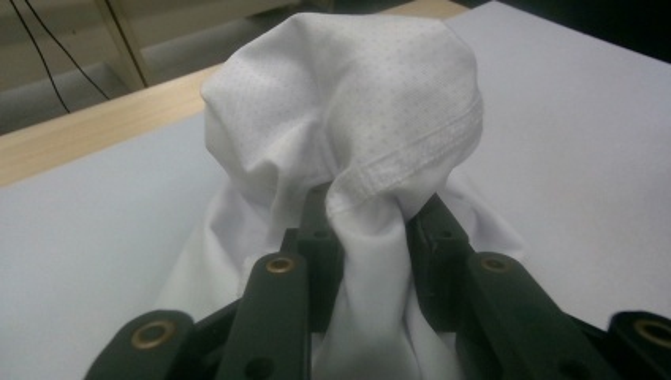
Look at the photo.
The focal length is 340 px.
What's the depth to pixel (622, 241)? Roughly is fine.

21 centimetres.

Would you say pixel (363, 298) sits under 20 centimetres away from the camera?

Yes.

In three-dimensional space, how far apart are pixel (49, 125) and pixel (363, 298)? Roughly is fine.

35 centimetres.

